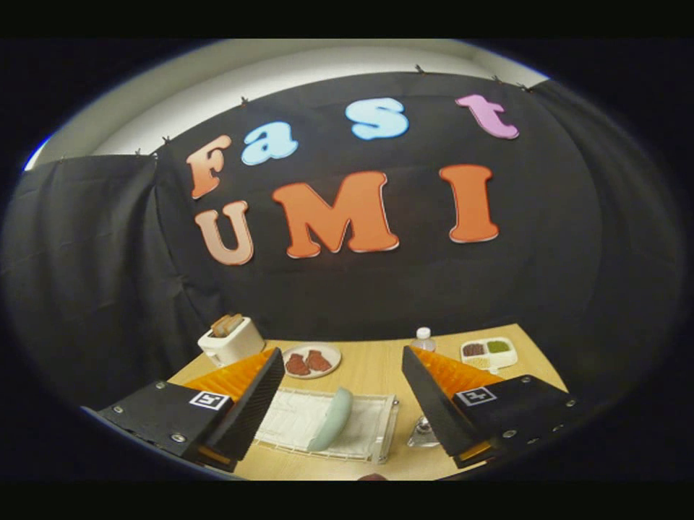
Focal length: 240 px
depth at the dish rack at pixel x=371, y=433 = 360 mm
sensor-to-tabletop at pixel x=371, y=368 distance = 589 mm
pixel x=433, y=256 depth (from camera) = 657 mm
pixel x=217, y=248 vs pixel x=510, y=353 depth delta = 335 mm
